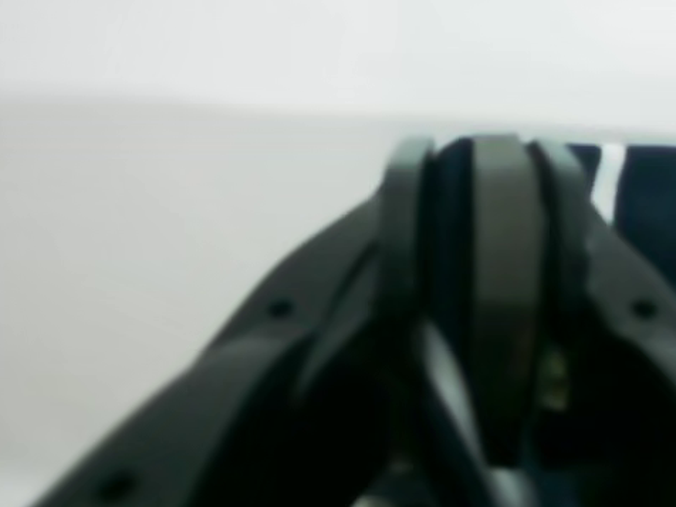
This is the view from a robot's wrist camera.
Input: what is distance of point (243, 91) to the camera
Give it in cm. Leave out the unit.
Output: 17.1
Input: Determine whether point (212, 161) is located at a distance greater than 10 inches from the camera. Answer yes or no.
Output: no
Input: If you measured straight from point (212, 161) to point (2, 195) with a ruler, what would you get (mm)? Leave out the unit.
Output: 51
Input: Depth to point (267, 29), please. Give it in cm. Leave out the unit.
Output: 16.7
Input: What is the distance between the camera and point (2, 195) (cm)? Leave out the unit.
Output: 19.0
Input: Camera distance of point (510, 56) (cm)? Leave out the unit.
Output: 15.3
